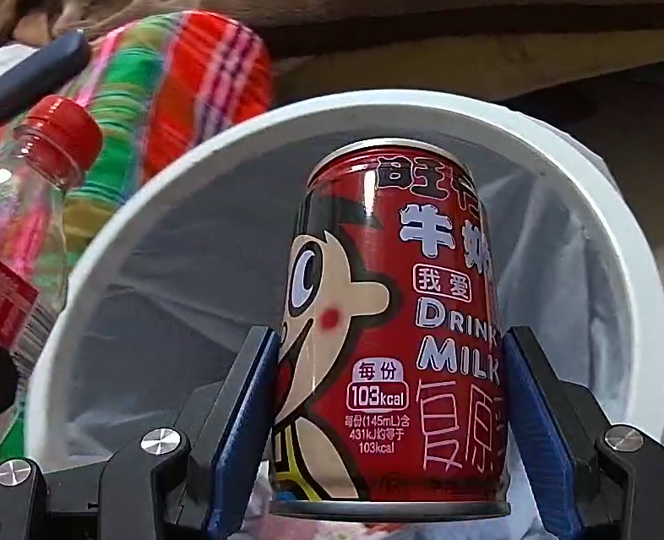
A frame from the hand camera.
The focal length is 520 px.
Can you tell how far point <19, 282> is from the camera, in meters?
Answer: 0.114
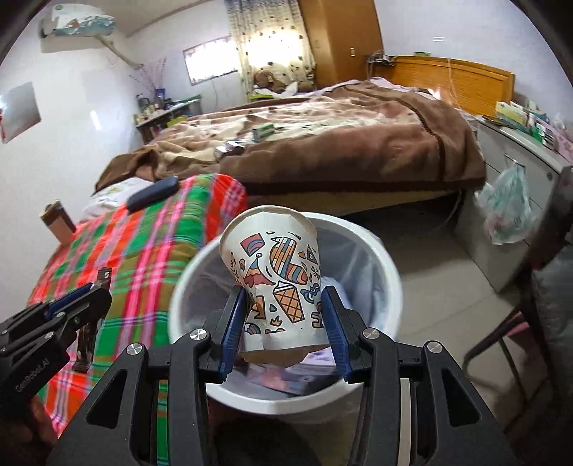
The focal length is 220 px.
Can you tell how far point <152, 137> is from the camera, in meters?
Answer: 2.069
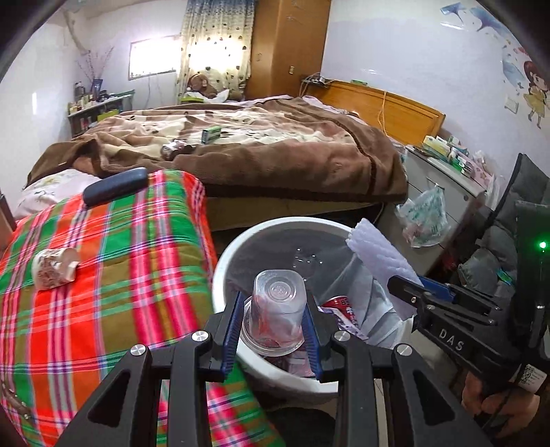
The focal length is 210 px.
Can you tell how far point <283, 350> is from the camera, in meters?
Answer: 0.112
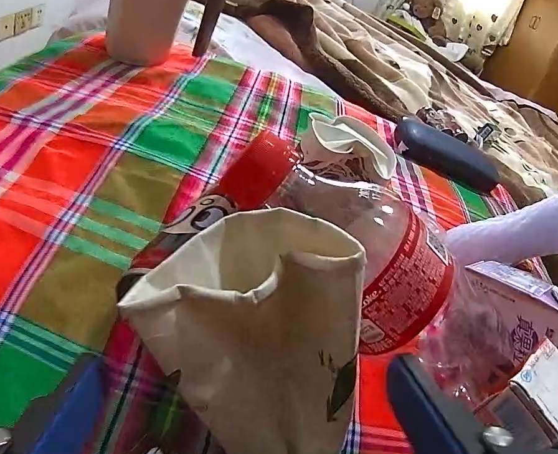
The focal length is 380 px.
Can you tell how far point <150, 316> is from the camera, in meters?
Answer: 0.100
